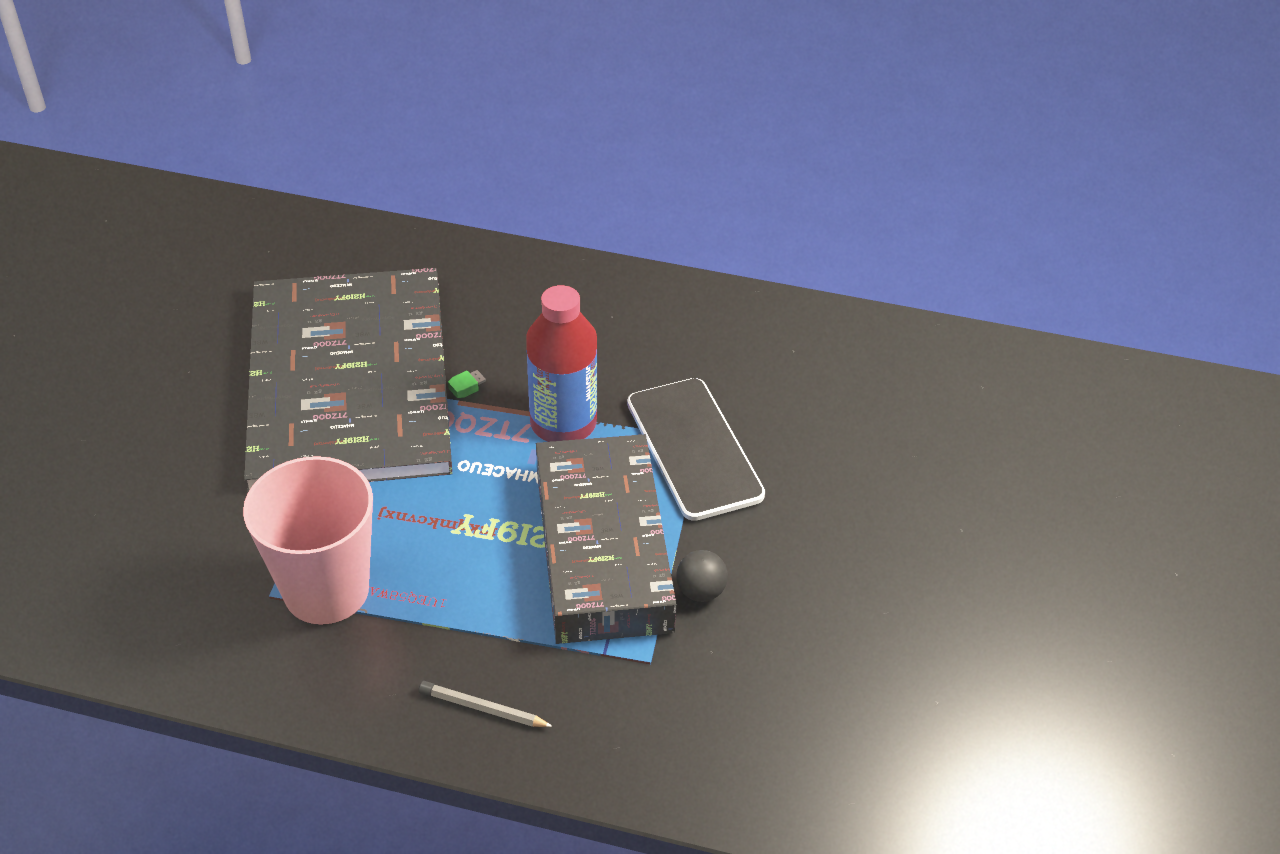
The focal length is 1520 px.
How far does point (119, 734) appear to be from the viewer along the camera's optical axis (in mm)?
1871

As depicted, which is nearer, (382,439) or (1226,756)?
(1226,756)

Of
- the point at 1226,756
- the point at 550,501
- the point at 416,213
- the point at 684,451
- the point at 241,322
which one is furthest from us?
the point at 416,213

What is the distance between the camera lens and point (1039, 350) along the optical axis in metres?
1.371

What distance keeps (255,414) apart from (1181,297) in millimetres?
1707

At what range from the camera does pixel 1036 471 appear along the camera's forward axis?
127.0 cm

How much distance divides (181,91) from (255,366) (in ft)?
5.515

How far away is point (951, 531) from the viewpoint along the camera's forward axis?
48.18 inches

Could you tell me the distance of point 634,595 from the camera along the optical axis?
1.124 metres

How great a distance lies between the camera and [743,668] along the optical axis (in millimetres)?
1129

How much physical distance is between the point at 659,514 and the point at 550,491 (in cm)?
8.8

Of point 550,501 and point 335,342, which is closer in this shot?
point 550,501

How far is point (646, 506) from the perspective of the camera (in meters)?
1.183

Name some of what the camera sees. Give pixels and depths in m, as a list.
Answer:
- ball (702,575): 1.143 m
- cup (310,521): 1.158 m

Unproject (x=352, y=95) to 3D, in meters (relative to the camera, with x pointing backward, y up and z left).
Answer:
(-2.808, 0.611, 0.530)

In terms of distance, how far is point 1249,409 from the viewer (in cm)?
132.6

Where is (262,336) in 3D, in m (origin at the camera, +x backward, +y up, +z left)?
(-1.334, 0.079, 0.331)

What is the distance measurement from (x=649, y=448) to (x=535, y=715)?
0.276 metres
